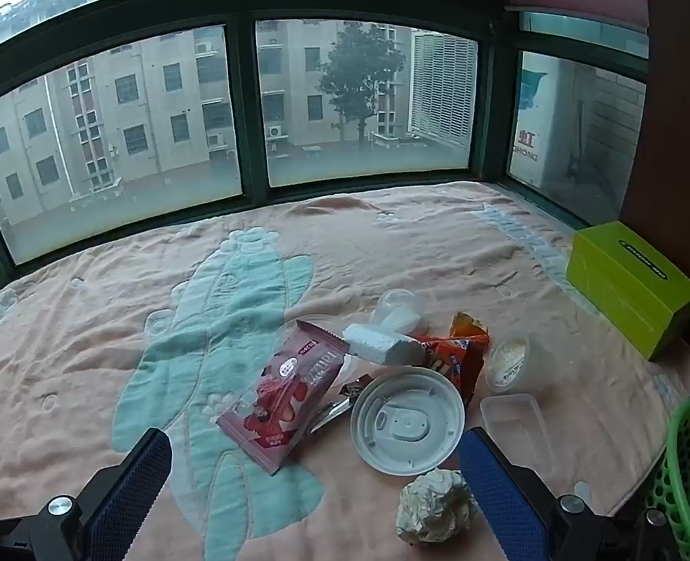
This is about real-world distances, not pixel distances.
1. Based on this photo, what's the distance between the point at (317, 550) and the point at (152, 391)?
about 237 mm
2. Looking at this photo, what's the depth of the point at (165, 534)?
about 199 mm
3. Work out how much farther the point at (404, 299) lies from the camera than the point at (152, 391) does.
about 112 mm
